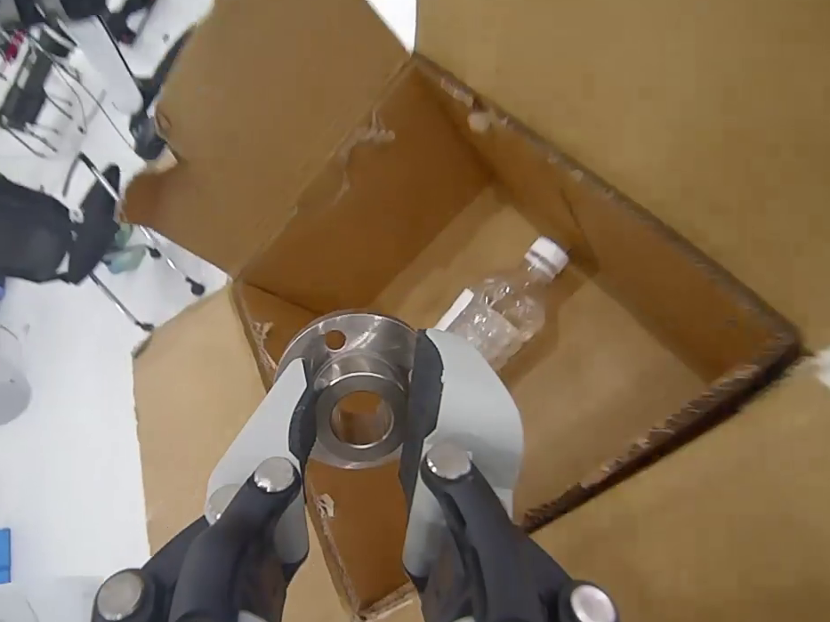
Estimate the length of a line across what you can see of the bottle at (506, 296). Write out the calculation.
True span ≈ 6.5 cm
Edge pixels: (488, 278), (539, 329)
Apparent span = √((539 - 488)² + (329 - 278)²) = 72 px
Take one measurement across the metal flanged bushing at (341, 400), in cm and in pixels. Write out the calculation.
True span ≈ 4.7 cm
Edge pixels: (334, 465), (351, 311)
Apparent span = √((351 - 334)² + (465 - 311)²) = 155 px
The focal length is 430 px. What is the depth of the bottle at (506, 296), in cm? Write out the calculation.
Distance from the camera = focal length × true span / apparent span = 430 × 6.5 / 72 = 38.8 cm
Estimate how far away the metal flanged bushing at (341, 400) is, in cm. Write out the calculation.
Distance from the camera = focal length × true span / apparent span = 430 × 4.7 / 155 = 13.0 cm
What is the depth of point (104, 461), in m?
2.393
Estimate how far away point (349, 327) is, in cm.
13.0
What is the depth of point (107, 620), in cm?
6.7
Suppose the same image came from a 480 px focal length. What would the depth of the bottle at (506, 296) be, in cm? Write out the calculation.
Distance from the camera = focal length × true span / apparent span = 480 × 6.5 / 72 = 43.3 cm
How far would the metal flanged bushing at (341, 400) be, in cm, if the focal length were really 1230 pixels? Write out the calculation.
Distance from the camera = focal length × true span / apparent span = 1230 × 4.7 / 155 = 37.3 cm
